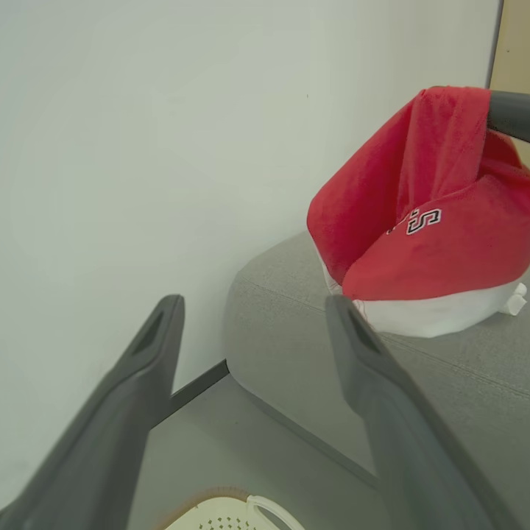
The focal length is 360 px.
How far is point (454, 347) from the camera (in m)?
0.41
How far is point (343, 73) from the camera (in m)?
0.86
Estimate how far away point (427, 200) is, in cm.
24.1
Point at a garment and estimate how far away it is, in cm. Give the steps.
Location: (430, 216)
Opposite edges: (378, 131), (480, 320)
Apparent size = sqrt((480 - 378)^2 + (320 - 131)^2) = 215 px
Actual size: about 14.8 cm
Depth = focal length * actual size / apparent size = 360 * 14.8 / 215 = 24.8 cm
